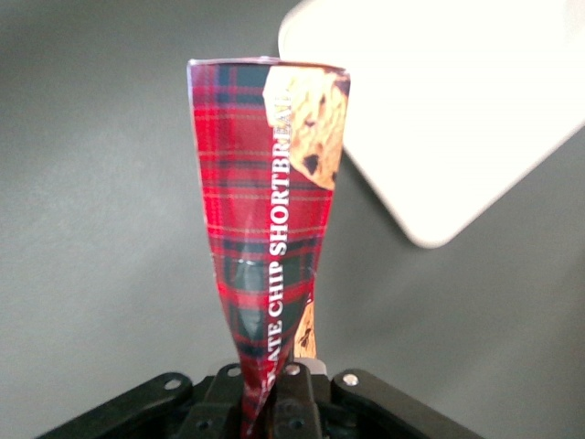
Q: What's the z-distance of point (298, 46) from the camera, in cm? Round it. Spell it out.
A: thirty-three centimetres
Q: If I'm looking through this camera, how far away is point (554, 255), in cm? Round it. Spell it out.
A: forty centimetres
Q: Looking at this photo, is point (371, 407) or point (363, 53) farther from where the picture was taken?
A: point (363, 53)
Q: What is the depth value of point (445, 216), in cm? Round it. Spell it out.
A: thirty-eight centimetres
Q: Estimate, in the real 3D scene, the distance from point (298, 46) to point (363, 53). In cm, please. Round it. Spell it out.
A: six centimetres
Q: Check: point (420, 291) nearer than 20 centimetres to camera? Return a boolean.
A: false
Q: How far off is point (164, 320) from whoever took this picture, in cm? Round it. Spell it out.
A: thirty-four centimetres
Q: What's the 3D distance point (371, 407) to point (445, 216), in cm? Round it. Spell it out.
A: thirty-two centimetres
